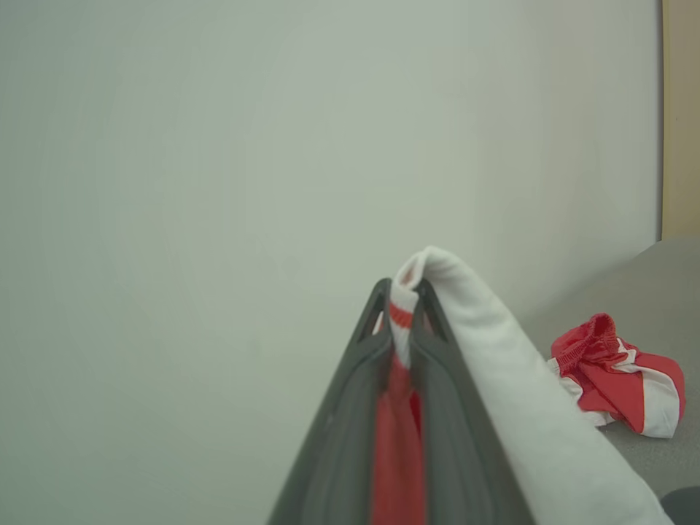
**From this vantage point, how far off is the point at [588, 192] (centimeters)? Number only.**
95.4

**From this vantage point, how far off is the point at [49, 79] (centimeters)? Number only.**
41.4

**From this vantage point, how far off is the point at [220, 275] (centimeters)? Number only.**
52.7

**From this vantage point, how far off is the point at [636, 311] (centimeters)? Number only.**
61.9

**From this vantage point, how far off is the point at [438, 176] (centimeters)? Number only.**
69.1

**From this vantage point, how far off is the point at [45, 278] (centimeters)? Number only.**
43.9

